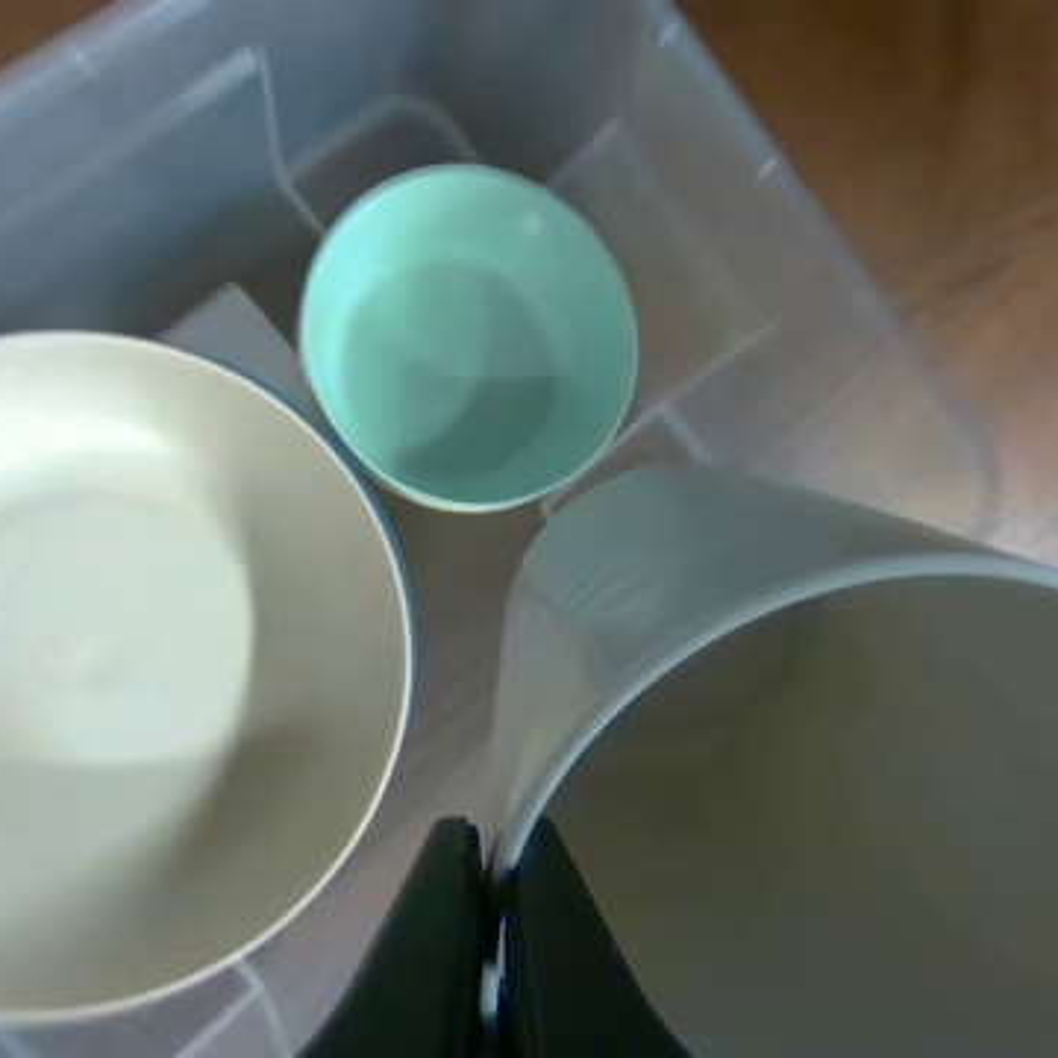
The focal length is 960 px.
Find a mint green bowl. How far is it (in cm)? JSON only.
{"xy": [471, 312], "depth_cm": 37.4}
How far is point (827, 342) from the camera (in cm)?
44.6
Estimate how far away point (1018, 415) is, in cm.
47.5
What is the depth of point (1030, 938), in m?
0.126
